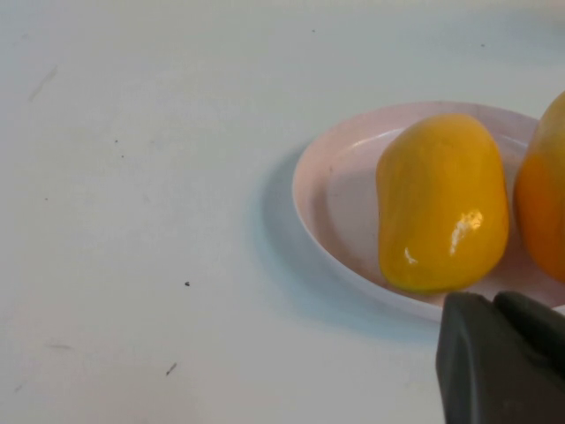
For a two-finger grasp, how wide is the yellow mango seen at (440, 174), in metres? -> 0.061 metres
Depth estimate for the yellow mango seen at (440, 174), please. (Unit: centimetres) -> 25.6 centimetres
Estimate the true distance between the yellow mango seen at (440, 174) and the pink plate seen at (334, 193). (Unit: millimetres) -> 91 millimetres
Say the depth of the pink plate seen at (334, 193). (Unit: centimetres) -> 33.7 centimetres
